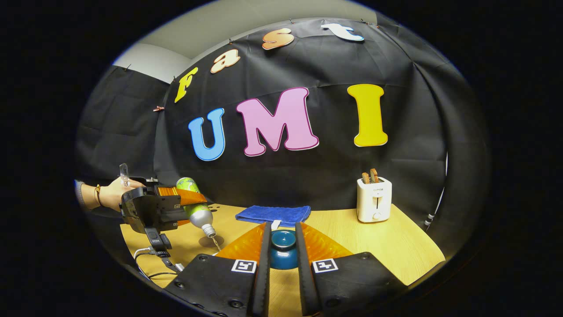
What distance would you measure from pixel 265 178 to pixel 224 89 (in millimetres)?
701

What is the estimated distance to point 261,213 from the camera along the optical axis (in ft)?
2.287

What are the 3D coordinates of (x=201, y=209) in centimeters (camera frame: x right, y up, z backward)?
(-19.8, -13.0, -28.5)

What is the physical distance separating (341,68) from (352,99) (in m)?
0.200

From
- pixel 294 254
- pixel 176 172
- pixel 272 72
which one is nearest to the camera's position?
pixel 294 254

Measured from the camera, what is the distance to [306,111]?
0.600 metres

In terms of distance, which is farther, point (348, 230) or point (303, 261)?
point (348, 230)

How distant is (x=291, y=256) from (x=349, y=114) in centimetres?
61.0

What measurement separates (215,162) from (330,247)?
0.888 metres

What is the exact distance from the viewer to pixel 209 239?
1.399 ft

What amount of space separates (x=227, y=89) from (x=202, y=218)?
84.7cm

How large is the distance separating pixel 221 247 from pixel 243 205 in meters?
0.467

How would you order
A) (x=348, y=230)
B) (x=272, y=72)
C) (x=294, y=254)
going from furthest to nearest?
(x=272, y=72), (x=348, y=230), (x=294, y=254)

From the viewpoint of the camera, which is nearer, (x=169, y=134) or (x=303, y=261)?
(x=303, y=261)

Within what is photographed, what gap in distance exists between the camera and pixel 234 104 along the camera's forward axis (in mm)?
736

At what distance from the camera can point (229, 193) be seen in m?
0.853

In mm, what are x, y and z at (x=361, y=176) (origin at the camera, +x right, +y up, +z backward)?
(365, -71, -582)

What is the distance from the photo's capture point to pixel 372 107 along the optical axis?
47.1cm

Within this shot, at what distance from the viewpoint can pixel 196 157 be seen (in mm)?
873

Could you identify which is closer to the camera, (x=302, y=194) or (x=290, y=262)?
(x=290, y=262)

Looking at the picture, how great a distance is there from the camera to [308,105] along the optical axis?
1.935 feet

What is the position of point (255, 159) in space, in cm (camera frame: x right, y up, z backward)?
(-14.8, 1.9, -74.2)

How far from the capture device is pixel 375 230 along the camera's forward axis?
35.7 cm
